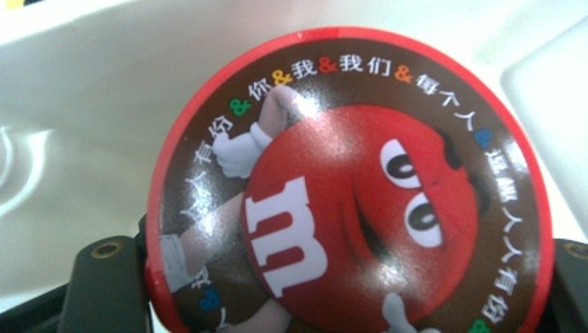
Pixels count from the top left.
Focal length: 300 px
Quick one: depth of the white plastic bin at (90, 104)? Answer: 2.5 in
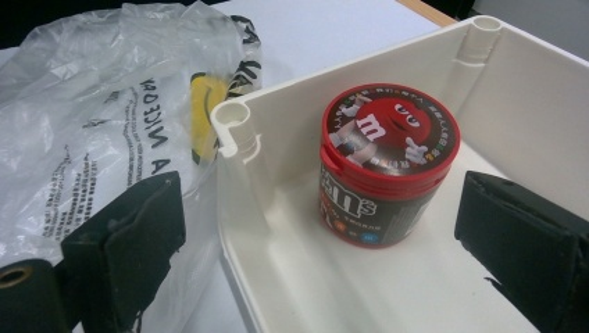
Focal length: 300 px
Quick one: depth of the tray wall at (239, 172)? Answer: 5.4 in
